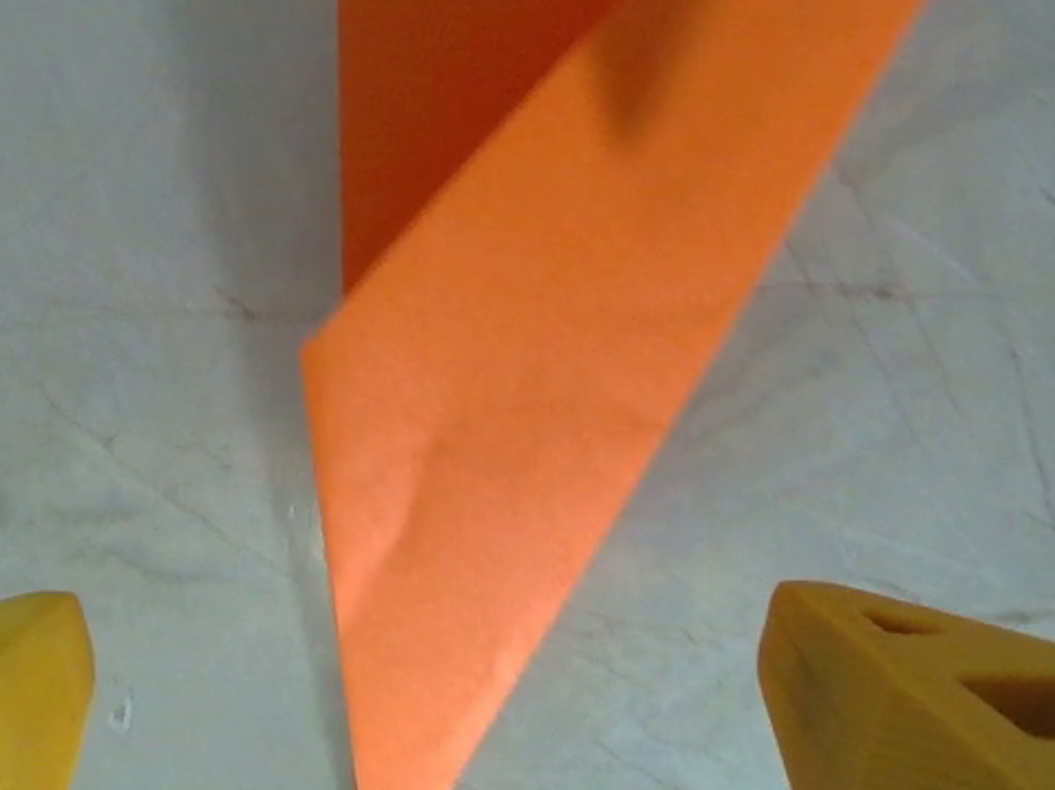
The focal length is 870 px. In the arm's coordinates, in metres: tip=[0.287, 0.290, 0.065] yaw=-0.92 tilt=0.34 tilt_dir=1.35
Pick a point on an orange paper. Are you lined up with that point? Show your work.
Orange paper: at (627, 14)
Spot straight below the gripper: (468, 520)
Gap right in the image ≈ 0.020 m
Gap up in the image ≈ 0.065 m
Image right, in the arm's axes = (cos(yaw), sin(yaw)) = (cos(-0.92), sin(-0.92)) = (0.606, -0.796)
Image up, in the arm's axes = (-sin(yaw), cos(yaw)) = (0.796, 0.606)
Move = gap right × image right + gap up × image up = 0.020 × (0.606, -0.796) + 0.065 × (0.796, 0.606) = (0.064, 0.023) m
New position = tip + move = (0.287, 0.290) + (0.064, 0.023) = (0.351, 0.313) m
Length of the move = √(0.064² + 0.023²) = 0.068 m
Lined up (within 0.02 m)? 0.068 ≥ 0.02, so no
